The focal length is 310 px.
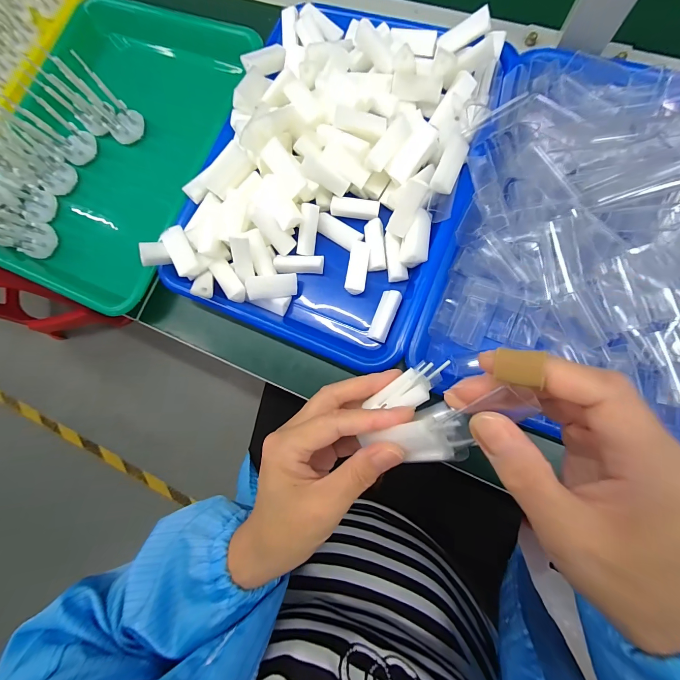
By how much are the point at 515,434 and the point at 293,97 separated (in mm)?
326

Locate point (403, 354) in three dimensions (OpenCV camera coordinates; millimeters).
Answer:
(54, 13, 263)

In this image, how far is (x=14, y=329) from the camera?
1032 millimetres

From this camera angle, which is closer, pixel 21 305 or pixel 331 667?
pixel 331 667

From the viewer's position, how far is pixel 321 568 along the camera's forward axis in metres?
0.304

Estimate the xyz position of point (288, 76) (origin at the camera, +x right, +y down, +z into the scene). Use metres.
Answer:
(-0.048, -0.247, 0.291)

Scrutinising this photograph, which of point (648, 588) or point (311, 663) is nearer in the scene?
point (648, 588)

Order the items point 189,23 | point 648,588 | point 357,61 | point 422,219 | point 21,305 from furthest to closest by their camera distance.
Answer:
1. point 21,305
2. point 189,23
3. point 357,61
4. point 422,219
5. point 648,588

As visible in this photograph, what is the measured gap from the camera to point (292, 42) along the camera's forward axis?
0.317m

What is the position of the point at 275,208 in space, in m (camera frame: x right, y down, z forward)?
(-0.058, -0.120, 0.283)

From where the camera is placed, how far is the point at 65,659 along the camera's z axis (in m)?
0.199

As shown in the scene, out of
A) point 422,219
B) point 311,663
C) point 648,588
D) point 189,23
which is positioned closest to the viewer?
point 648,588

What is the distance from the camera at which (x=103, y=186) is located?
1.241ft

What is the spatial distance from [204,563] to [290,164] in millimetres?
316

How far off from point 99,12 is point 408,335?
1.751 feet

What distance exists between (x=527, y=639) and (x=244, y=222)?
41.2 centimetres

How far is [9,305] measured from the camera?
96.4 cm

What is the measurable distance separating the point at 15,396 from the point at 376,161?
142.4 centimetres

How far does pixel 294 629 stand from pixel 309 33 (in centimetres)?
51.6

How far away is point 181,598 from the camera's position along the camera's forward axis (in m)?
0.221

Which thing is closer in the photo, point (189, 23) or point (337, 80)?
point (337, 80)

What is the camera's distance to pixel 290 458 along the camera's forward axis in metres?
0.194

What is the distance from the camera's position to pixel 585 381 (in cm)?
12.4
